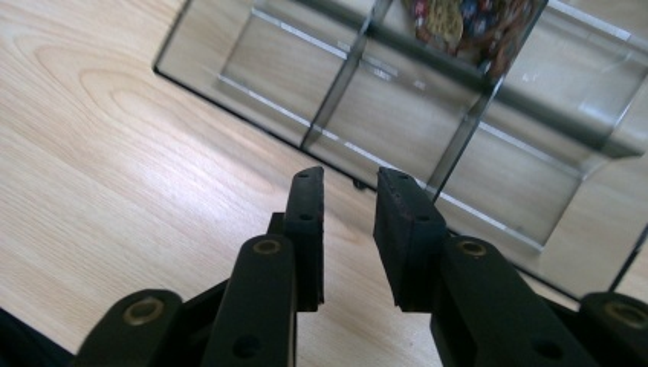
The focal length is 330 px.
Query: Depth reading at point 341,110? Use centimeters. Roughly is fine.
Result: Approximately 16 centimetres
Query: Point 268,100 is how far from the camera? Use centimeters. Roughly is fine.
Result: Approximately 17 centimetres
Query: Give me the depth of point 355,236. Use centimeters. Roughly is fine.
Result: Approximately 16 centimetres
Query: From the camera's viewpoint, is point 473,271 closer in than point 567,110?
Result: Yes
